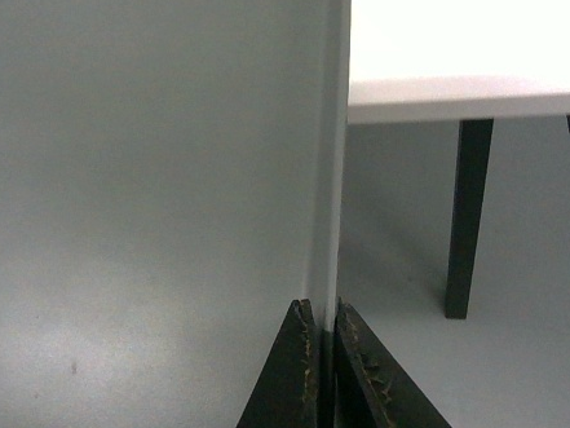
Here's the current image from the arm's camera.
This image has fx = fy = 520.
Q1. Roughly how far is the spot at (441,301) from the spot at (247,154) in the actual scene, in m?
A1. Straight line: 0.859 m.

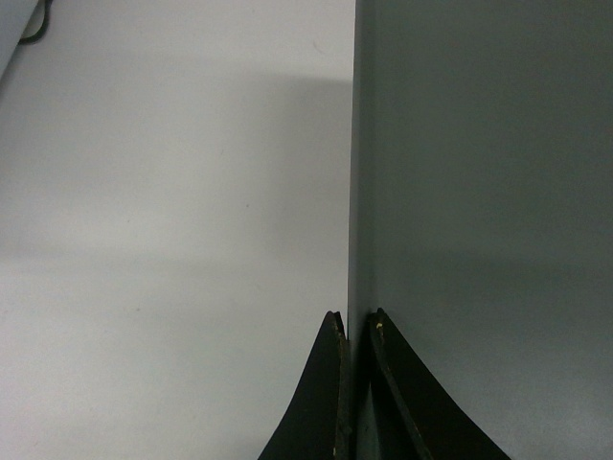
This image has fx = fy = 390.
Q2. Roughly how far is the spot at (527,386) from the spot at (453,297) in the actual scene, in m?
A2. Straight line: 0.029 m.

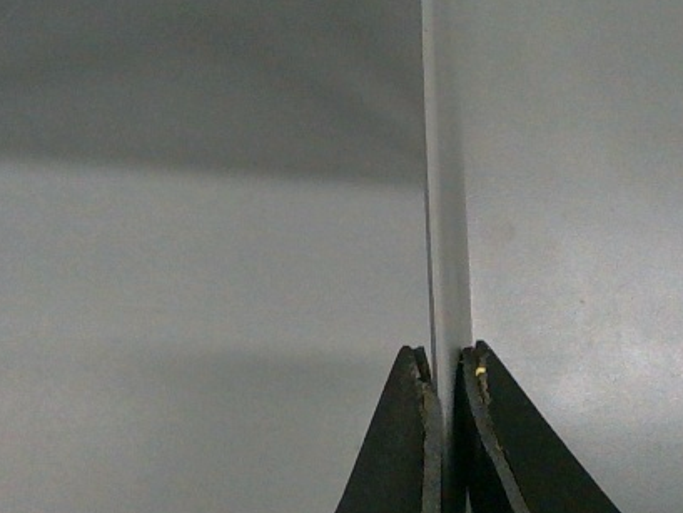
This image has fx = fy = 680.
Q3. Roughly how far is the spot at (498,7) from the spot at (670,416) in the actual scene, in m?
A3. Straight line: 0.079 m.

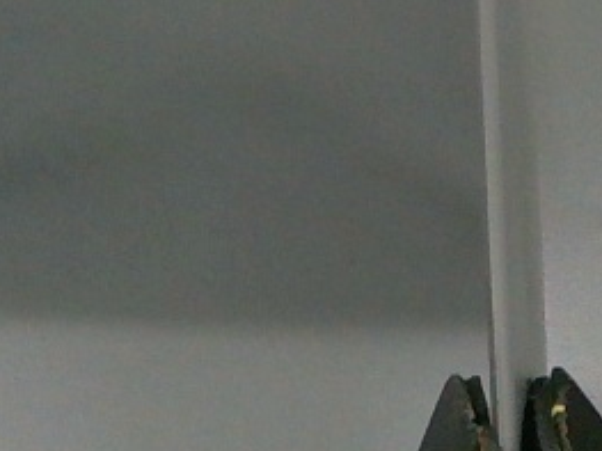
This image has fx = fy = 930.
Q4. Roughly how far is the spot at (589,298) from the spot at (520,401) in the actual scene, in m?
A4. Straight line: 0.029 m.

